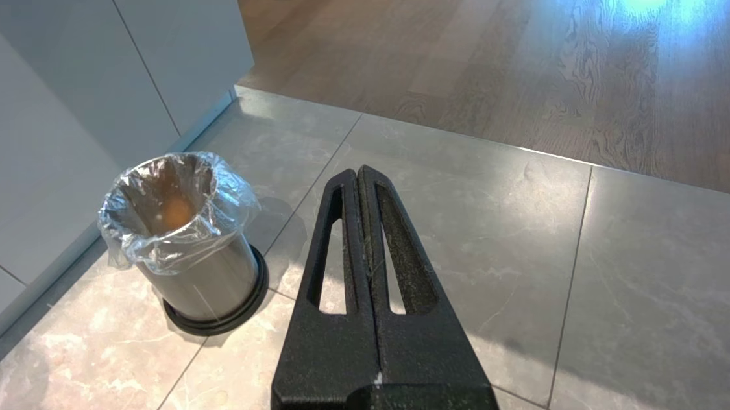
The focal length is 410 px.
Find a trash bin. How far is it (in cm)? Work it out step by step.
Pixel: (180, 207)
Edge pixels: (124, 172), (261, 300)
Apparent size = √((261 − 124)² + (300 − 172)²) = 187 px
Physical size ≈ 36.0 cm
Distance = focal length × physical size ÷ apparent size = 410 × 36.0 ÷ 187 = 78.9 cm
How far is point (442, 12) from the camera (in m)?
1.489
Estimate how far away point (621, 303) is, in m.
0.744
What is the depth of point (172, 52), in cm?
95.9
